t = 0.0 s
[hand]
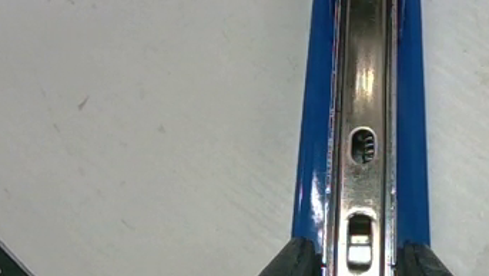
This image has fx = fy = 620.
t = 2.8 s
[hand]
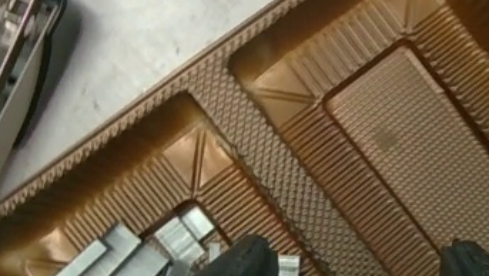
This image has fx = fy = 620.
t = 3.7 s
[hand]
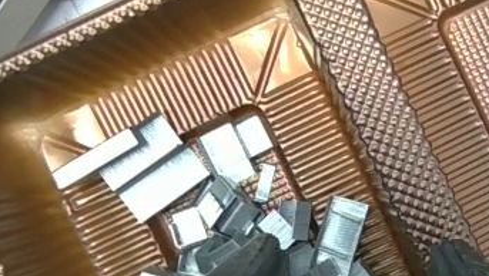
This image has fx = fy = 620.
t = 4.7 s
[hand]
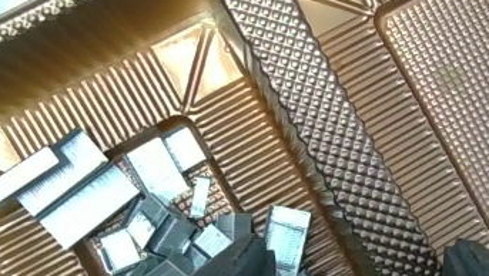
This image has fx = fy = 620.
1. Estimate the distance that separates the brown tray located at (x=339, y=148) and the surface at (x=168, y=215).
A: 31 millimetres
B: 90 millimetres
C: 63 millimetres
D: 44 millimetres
C
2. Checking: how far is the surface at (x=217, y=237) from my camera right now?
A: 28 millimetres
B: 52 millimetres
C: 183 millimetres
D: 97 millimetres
C
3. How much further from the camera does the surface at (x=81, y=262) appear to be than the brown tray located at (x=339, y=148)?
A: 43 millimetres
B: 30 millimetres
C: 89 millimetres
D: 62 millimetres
A
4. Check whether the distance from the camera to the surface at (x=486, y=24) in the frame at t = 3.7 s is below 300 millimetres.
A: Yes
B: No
A
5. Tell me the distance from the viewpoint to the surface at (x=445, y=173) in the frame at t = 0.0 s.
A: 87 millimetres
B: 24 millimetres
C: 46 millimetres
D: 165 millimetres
D
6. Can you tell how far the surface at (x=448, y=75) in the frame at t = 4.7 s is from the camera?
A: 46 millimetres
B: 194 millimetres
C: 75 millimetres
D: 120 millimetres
B
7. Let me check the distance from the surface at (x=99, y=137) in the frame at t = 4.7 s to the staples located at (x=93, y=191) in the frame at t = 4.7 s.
16 millimetres.
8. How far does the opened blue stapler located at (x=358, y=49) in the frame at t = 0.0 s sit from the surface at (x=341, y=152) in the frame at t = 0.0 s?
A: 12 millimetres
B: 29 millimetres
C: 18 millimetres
B
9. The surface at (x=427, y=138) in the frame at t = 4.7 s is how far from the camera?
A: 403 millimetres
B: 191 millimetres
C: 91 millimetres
B
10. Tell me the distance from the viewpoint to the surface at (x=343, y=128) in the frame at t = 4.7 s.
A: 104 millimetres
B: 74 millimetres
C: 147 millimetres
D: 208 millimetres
C
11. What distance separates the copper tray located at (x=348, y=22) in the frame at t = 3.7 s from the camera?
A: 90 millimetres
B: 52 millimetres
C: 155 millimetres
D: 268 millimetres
C
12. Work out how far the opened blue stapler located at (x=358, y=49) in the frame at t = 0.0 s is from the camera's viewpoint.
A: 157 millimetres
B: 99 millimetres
A
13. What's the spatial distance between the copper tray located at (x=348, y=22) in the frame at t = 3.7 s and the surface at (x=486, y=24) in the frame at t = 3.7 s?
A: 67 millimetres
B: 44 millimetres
A
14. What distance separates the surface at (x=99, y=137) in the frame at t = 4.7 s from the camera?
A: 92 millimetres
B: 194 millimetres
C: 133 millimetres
B
